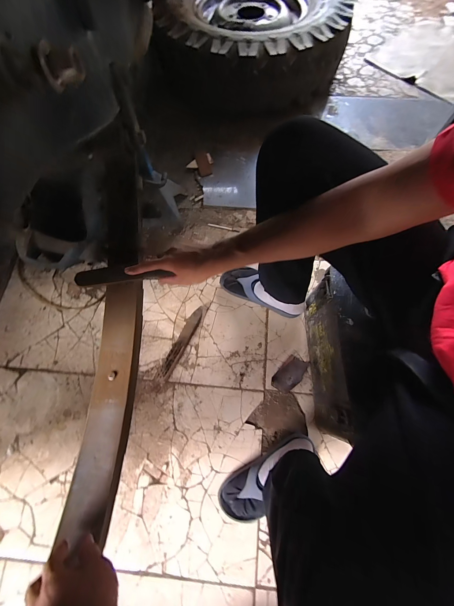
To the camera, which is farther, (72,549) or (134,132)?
(134,132)

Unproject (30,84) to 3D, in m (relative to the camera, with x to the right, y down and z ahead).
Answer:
(-0.136, -0.151, 0.175)

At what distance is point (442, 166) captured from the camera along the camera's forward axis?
220mm

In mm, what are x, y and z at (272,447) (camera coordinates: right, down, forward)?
(112, 358, 626)

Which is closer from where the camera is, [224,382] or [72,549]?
[72,549]

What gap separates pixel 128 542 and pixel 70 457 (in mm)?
227

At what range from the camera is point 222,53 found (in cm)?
78.8

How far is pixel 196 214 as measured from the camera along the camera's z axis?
0.848 m

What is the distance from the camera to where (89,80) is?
0.373 meters

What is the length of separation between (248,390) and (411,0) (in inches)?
69.63

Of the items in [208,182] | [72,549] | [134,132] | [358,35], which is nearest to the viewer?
[72,549]

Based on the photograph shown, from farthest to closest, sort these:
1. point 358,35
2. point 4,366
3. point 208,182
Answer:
point 358,35
point 208,182
point 4,366

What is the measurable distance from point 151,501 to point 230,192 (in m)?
0.890

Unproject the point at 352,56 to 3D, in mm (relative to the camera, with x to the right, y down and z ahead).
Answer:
(510, -1001, 1029)

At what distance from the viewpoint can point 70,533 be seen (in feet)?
1.068

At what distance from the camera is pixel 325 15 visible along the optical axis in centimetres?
80.7

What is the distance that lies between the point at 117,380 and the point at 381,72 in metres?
1.407

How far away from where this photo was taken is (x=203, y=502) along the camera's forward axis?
1.916 ft

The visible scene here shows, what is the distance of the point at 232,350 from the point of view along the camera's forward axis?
0.698m

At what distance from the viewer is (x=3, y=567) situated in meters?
0.531

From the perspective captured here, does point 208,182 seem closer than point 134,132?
No

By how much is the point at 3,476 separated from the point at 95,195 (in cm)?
75.4

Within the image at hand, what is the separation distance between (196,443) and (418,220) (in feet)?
2.060
